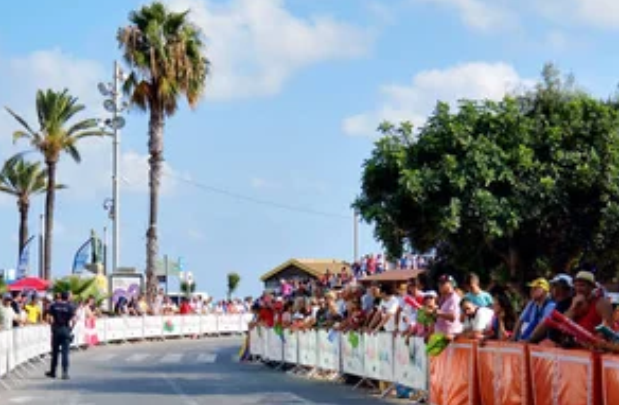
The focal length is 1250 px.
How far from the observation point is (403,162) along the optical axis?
25223mm

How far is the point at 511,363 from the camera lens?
47.5 feet

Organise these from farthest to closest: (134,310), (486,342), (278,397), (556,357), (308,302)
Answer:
(134,310), (308,302), (278,397), (486,342), (556,357)

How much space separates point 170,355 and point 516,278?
13712 mm

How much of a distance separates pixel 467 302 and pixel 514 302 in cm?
854

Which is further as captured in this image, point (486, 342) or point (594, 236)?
point (594, 236)

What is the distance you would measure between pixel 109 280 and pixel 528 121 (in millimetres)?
40084

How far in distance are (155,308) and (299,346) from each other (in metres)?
27.3

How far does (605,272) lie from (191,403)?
13.0 metres

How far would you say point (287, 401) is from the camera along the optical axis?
1897 cm

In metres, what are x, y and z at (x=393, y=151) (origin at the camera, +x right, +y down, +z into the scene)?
(1.71, -1.03, 25.56)

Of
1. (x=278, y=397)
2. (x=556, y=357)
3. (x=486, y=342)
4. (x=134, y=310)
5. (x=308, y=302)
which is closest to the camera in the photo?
(x=556, y=357)

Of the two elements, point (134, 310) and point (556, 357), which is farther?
point (134, 310)

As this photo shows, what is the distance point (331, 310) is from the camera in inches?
1069

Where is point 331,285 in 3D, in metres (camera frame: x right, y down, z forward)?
(0.78, 2.92, 43.89)

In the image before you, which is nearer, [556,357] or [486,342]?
[556,357]

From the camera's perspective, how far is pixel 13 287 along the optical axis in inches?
1978

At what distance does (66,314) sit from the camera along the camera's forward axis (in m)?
25.3

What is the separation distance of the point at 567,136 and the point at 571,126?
0.78 feet

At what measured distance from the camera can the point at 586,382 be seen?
12.2m

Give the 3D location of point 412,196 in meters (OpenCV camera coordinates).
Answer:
(2.04, -0.12, 24.80)

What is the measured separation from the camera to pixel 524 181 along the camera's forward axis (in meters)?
25.4

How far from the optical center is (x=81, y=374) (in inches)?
1065
